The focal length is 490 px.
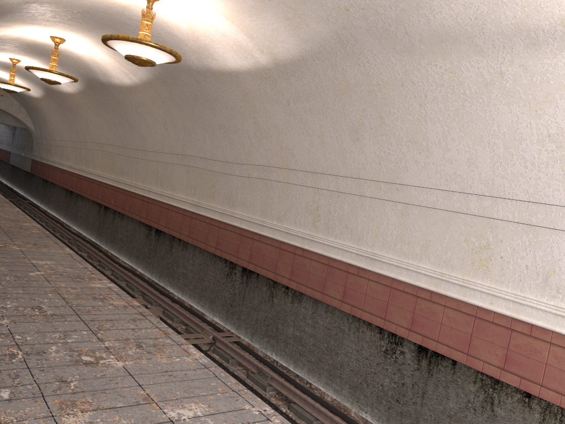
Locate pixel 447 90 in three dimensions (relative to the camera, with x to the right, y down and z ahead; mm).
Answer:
(1719, -1264, 5107)

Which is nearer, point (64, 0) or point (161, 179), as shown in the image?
point (64, 0)

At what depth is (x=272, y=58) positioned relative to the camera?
6.75 metres

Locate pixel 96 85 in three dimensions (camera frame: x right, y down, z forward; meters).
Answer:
(-4.88, -3.32, 12.82)

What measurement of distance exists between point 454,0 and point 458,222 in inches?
96.6

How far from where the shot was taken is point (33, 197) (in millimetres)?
23061

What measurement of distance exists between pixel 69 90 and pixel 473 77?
44.0 feet

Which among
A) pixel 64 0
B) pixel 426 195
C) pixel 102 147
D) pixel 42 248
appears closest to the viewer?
pixel 426 195

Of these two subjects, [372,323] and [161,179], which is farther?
[161,179]

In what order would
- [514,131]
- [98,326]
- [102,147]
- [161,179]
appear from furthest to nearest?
[102,147], [161,179], [98,326], [514,131]

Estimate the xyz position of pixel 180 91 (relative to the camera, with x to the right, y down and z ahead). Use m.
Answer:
(-2.01, -2.37, 9.62)

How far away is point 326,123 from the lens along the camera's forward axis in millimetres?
6874

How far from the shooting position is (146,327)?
5.61 metres

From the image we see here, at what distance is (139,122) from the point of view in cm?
1235

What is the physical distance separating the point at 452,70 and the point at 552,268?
2.19m

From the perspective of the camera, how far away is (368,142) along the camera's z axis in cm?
640

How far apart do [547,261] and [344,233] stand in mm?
2837

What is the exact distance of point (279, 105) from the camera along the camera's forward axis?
7.48m

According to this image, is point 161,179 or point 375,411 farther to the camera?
point 161,179

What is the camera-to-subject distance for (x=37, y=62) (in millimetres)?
13432

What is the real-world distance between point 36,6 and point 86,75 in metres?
5.49

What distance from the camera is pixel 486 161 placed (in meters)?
5.17

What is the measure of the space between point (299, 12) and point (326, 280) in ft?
12.3
